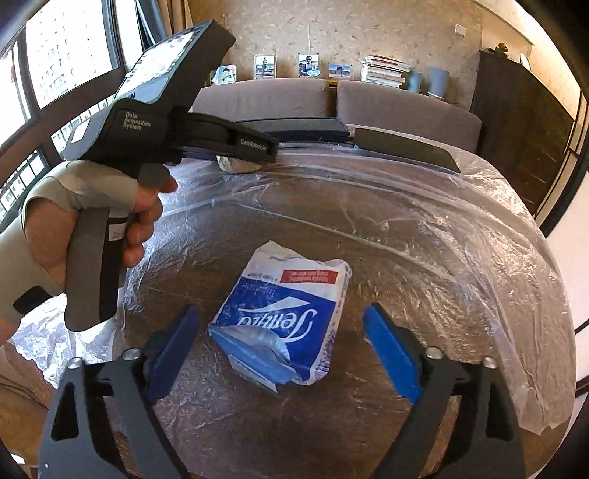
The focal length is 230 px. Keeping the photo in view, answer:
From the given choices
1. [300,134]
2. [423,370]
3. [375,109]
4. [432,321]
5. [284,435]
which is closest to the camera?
[423,370]

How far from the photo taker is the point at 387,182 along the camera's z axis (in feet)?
0.63

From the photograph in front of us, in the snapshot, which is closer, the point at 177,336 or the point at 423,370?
the point at 423,370

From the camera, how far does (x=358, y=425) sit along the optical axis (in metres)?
0.08

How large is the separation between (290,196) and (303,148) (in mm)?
88

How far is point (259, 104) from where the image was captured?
1.02 meters

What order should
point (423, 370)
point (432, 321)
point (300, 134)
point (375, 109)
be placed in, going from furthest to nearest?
1. point (375, 109)
2. point (300, 134)
3. point (432, 321)
4. point (423, 370)

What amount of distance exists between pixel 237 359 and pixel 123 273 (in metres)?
0.10

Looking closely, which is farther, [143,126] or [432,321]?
[432,321]

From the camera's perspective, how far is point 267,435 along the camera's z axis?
0.08m

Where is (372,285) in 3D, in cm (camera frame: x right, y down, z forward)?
(5.3, 2.2, 13.0)

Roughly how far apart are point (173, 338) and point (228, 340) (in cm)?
2.4

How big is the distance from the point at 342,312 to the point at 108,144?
0.14m

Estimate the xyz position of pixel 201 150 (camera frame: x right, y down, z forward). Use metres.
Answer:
(-0.046, -0.054, 0.110)

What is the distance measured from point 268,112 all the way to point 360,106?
1.603 feet

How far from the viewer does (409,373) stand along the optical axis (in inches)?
2.47

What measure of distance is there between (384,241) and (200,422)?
161 mm

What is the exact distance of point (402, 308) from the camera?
4.66 inches

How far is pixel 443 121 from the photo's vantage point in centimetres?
88.1

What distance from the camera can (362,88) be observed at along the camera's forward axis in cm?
90.3

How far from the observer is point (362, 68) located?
965 millimetres

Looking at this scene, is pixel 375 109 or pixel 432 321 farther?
pixel 375 109

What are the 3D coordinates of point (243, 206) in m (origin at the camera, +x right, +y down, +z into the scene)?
(-0.035, -0.035, 0.180)
